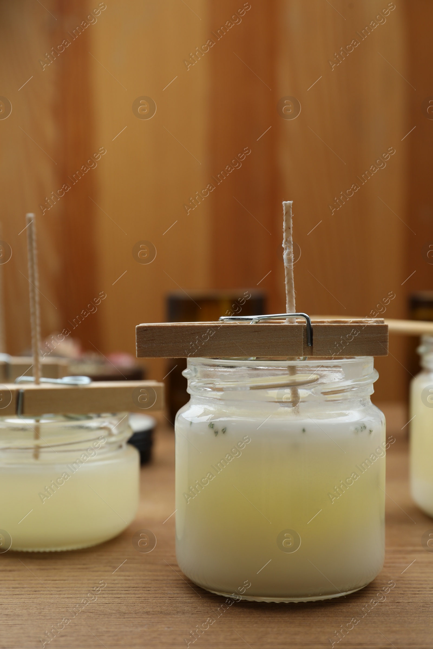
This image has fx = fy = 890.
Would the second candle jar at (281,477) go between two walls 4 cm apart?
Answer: No.
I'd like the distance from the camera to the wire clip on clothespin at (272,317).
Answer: 26.3 cm.
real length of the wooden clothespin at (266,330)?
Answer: 7.1 cm.
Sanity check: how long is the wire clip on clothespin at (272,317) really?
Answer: 2.7 cm.
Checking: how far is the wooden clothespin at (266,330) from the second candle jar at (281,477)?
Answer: 4.2 cm.
